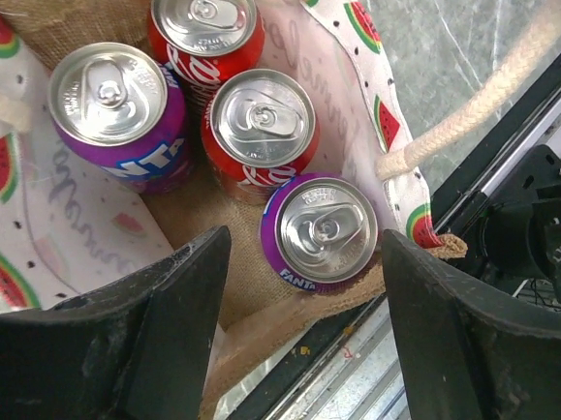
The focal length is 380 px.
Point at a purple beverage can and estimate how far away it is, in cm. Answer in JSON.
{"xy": [117, 105], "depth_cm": 18.2}
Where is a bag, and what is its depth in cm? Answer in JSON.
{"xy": [84, 1], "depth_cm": 17.0}
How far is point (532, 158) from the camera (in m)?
0.353
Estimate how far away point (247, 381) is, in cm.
28.3
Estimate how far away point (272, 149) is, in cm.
19.5
